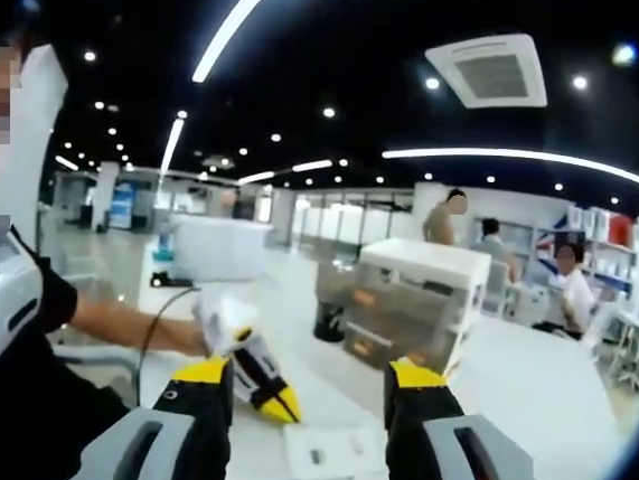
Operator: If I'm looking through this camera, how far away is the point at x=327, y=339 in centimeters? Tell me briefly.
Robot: It's about 51 cm away.
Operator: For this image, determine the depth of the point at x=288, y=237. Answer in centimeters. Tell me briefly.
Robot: 522 cm, roughly.
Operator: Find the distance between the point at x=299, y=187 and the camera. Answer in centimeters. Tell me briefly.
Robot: Roughly 529 cm.
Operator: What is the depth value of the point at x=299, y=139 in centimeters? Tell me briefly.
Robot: I'd say 422 cm.
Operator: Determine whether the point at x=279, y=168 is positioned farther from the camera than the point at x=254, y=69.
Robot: yes
